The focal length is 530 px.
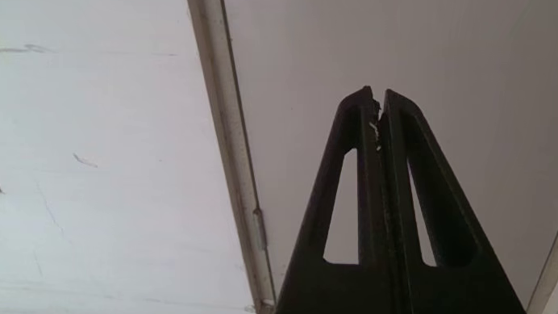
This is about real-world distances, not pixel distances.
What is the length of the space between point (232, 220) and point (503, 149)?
439 millimetres

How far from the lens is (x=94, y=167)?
0.859m

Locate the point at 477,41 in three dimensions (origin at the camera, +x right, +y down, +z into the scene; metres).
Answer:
(0.251, -0.146, 0.635)

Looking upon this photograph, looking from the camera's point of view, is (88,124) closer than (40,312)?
Yes

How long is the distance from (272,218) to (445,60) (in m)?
0.404

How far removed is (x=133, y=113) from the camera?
2.543 ft

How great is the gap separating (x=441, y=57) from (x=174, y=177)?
0.442m

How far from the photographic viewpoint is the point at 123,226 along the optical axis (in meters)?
0.934

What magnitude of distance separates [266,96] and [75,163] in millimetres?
334

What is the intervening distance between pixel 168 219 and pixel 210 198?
0.322 ft

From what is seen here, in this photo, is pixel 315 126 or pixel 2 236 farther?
pixel 2 236

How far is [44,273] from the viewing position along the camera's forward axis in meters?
1.065

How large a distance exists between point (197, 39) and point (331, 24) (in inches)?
6.81

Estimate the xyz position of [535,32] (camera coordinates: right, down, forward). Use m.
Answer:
(0.316, -0.153, 0.613)

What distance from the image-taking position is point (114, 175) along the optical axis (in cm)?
86.1

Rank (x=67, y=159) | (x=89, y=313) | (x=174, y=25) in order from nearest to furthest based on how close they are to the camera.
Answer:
(x=174, y=25), (x=67, y=159), (x=89, y=313)

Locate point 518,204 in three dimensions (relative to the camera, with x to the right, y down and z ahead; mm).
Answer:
(376, 75, 794)

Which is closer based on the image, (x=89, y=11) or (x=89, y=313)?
(x=89, y=11)

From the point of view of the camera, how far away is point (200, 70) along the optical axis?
70.7cm

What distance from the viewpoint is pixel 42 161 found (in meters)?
0.872

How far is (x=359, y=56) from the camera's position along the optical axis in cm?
68.0

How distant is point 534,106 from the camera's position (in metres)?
0.678

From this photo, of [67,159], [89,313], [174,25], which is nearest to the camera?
[174,25]
